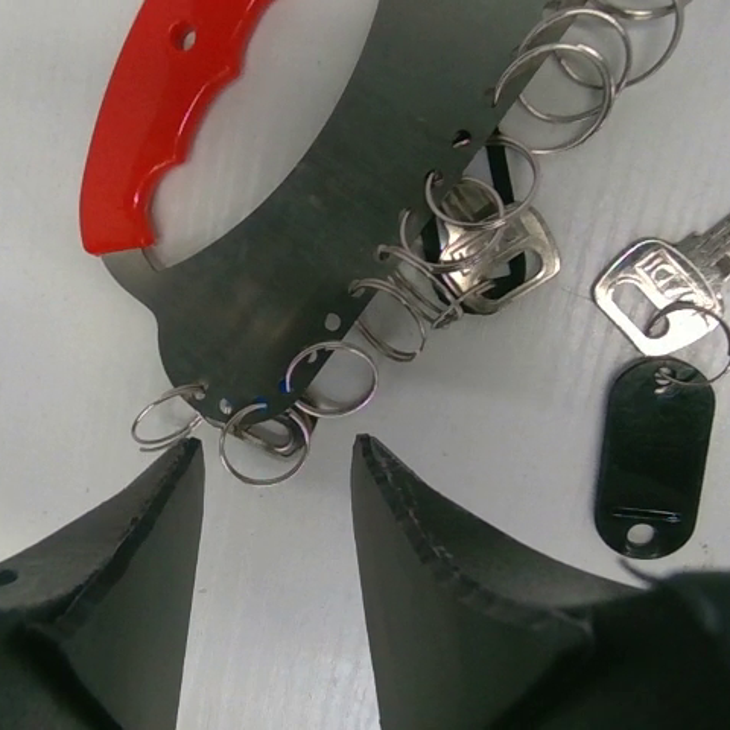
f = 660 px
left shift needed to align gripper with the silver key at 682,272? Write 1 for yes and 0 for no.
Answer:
0
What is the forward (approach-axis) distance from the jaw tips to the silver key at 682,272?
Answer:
25mm.
